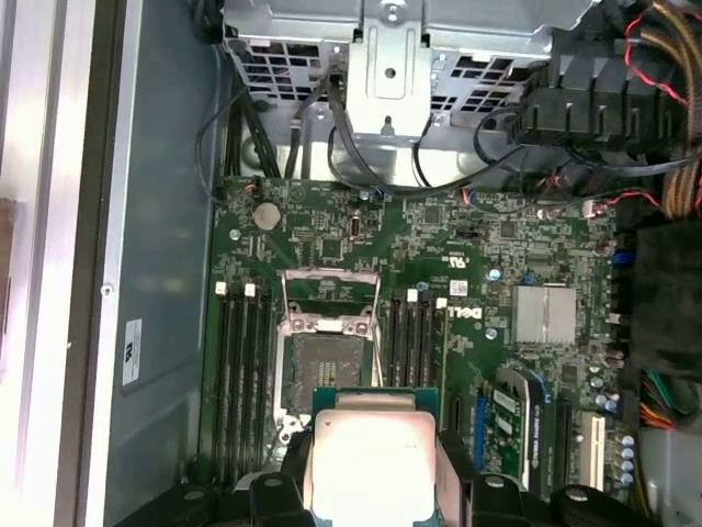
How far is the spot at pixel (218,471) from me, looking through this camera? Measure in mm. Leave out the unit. 313
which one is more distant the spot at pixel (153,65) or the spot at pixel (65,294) spot at pixel (65,294)
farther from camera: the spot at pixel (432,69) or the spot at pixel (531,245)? spot at pixel (531,245)
